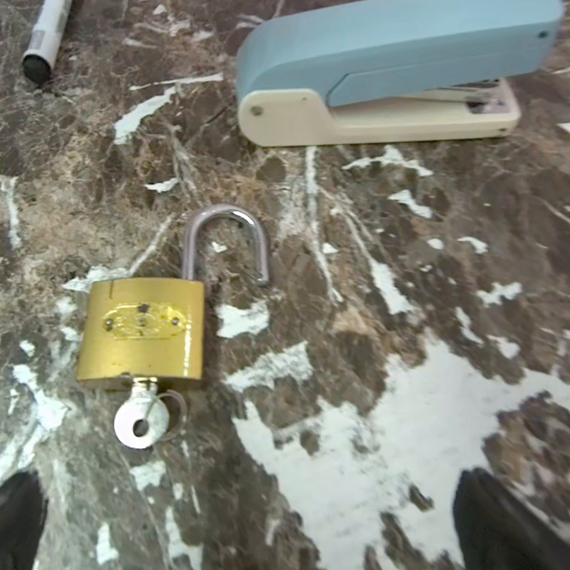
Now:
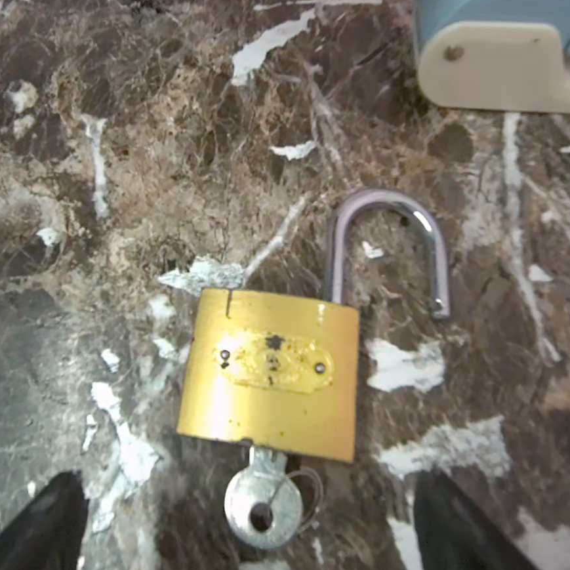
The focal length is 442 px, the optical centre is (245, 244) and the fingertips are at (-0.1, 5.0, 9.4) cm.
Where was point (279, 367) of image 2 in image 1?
[146, 324]
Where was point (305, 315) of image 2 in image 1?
[165, 289]
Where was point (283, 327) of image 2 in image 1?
[149, 298]
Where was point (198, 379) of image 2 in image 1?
[90, 341]
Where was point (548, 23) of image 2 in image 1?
[308, 88]
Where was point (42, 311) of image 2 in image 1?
out of view
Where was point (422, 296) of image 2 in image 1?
[253, 272]
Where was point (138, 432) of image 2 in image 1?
[51, 394]
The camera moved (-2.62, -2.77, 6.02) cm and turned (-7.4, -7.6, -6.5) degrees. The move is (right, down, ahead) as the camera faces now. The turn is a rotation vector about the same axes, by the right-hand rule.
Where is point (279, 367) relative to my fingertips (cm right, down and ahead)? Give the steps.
Match in image 1: (146, 324)
Lens distortion: small
With the camera's turn undone = (146, 324) rotated by (7.4, 7.6, 6.5) degrees = (202, 257)
Shift in y = 257 - 367 = -110 px
Pixels from centre = 257 - 244 = 13 px
Depth = (focal length * move down - pixels from centre * move ahead) / shift = (442 * (-2.77) - 13 * 6.02) / (-110) = (-1224.34 - 78.26) / (-110) = -1302.6 / (-110) = 11.8 cm
Right of the camera ≈ 0.9 cm
Down from the camera ≈ 3.1 cm
From the fingertips = (right, down, depth) - fingertips = (0.9, 3.1, 11.8) - (-0.1, 5.0, 9.4) = (1.0, -1.9, 2.4) cm
Between the fingers? no
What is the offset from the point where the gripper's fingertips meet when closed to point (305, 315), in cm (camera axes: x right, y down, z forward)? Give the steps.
Match in image 1: (165, 289)
Lens distortion: small
With the camera's turn undone = (165, 289) rotated by (7.4, 7.6, 6.5) degrees = (223, 226)
Shift in y = 226 - 315 = -89 px
Pixels from centre = 226 - 244 = -18 px
Depth = (focal length * move down - pixels from centre * move ahead) / shift = (442 * (-2.77) - (-18) * 6.02) / (-89) = (-1224.34 - (-108.36)) / (-89) = -1115.98 / (-89) = 12.5 cm
Right of the camera = (x - centre x) * depth / focal length = (305 - 245) * 12.5 / 442 = 1.7 cm
Down from the camera = (y - centre y) * depth / focal length = (315 - 244) * 12.5 / 442 = 2.0 cm
From the fingertips = (right, down, depth) - fingertips = (1.7, 2.0, 12.5) - (-0.1, 5.0, 9.4) = (1.8, -3.0, 3.1) cm
Between the fingers? no
